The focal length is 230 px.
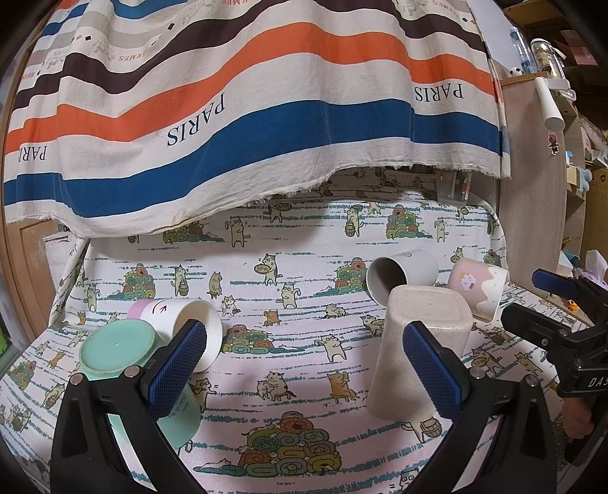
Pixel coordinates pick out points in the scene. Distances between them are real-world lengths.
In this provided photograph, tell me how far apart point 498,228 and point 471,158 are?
209 millimetres

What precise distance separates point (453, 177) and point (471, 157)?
0.218 feet

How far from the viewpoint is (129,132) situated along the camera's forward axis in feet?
0.89

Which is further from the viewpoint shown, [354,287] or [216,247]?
[354,287]

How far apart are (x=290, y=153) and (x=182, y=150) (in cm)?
16.9

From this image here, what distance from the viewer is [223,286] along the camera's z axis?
36.2cm

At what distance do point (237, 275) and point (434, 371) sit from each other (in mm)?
334

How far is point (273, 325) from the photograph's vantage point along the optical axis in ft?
0.98

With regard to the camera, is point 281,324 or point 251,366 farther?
point 281,324

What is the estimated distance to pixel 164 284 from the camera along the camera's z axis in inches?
13.67

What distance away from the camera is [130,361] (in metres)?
0.11

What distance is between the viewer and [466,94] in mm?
284

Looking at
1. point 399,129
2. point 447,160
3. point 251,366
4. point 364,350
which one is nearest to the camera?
point 251,366

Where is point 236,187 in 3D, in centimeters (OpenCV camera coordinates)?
(-7.8, -7.9, 26.0)

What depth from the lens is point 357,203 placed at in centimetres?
38.4

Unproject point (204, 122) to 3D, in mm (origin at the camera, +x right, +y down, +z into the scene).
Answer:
(-138, -186, 271)

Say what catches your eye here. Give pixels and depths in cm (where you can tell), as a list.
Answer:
- small paper-like cup (166, 313): 19.1 cm
- mint cup (126, 365)

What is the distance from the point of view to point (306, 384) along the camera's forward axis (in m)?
0.20
